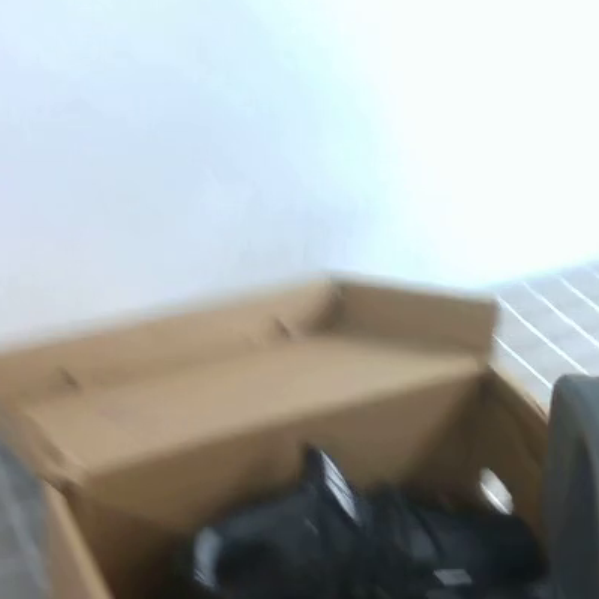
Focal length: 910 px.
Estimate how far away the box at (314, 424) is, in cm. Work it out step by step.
Real size ~ 32.4 cm
Edges: (37, 472), (518, 390)
Apparent size = sqrt((518 - 37)**2 + (472 - 390)**2) = 488 px
Depth = focal length * real size / apparent size = 910 * 32.4 / 488 = 60.4 cm
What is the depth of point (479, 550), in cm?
59.1
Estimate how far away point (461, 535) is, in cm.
59.7
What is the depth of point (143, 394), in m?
0.665
